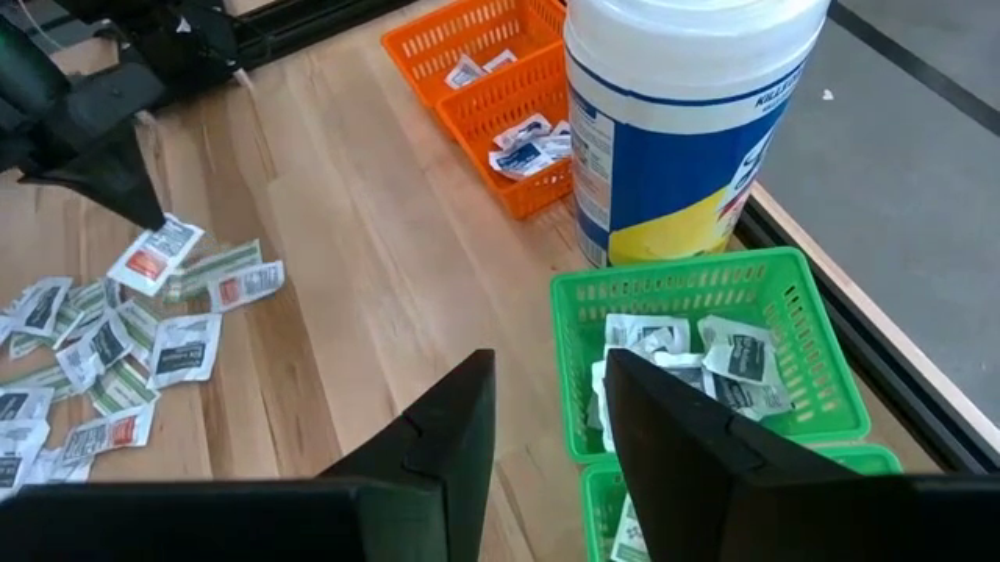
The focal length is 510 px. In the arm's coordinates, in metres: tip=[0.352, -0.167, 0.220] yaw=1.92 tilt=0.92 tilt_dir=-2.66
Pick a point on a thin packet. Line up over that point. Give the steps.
Thin packet: at (185, 348)
Where the gripper would land: (586, 492)
Gap right in the image ≈ -0.299 m
Gap up in the image ≈ 0.113 m
Image right, in the arm's axes = (cos(yaw), sin(yaw)) = (cos(1.92), sin(1.92)) = (-0.342, 0.940)
Image up, in the arm's axes = (-sin(yaw), cos(yaw)) = (-0.940, -0.342)
Move = gap right × image right + gap up × image up = -0.299 × (-0.342, 0.940) + 0.113 × (-0.940, -0.342) = (-0.004, -0.320) m
Target = tip + move = (0.352, -0.167) + (-0.004, -0.320) = (0.348, -0.487) m
Length of the move = √((-0.004)² + (-0.320)²) = 0.320 m
Lined up already (within 0.02 m)? 0.320 ≥ 0.02, so no
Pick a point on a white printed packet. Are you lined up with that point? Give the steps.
White printed packet: at (244, 286)
Where the gripper would land: (586, 492)
Gap right in the image ≈ -0.265 m
Gap up in the image ≈ 0.167 m
Image right, in the arm's axes = (cos(yaw), sin(yaw)) = (cos(1.92), sin(1.92)) = (-0.342, 0.940)
Image up, in the arm's axes = (-sin(yaw), cos(yaw)) = (-0.940, -0.342)
Move = gap right × image right + gap up × image up = -0.265 × (-0.342, 0.940) + 0.167 × (-0.940, -0.342) = (-0.066, -0.306) m
Target = tip + move = (0.352, -0.167) + (-0.066, -0.306) = (0.286, -0.473) m
Length of the move = √((-0.066)² + (-0.306)²) = 0.313 m
Lined up (within 0.02 m)? 0.313 ≥ 0.02, so no
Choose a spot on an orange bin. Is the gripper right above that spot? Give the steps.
Orange bin: at (522, 91)
Where the gripper would land: (586, 492)
Gap right in the image ≈ -0.031 m
Gap up in the image ≈ 0.321 m
Image right, in the arm's axes = (cos(yaw), sin(yaw)) = (cos(1.92), sin(1.92)) = (-0.342, 0.940)
Image up, in the arm's axes = (-sin(yaw), cos(yaw)) = (-0.940, -0.342)
Move = gap right × image right + gap up × image up = -0.031 × (-0.342, 0.940) + 0.321 × (-0.940, -0.342) = (-0.291, -0.139) m
Target = tip + move = (0.352, -0.167) + (-0.291, -0.139) = (0.061, -0.306) m
Length of the move = √((-0.291)² + (-0.139)²) = 0.322 m
Lined up (within 0.02 m)? 0.322 ≥ 0.02, so no
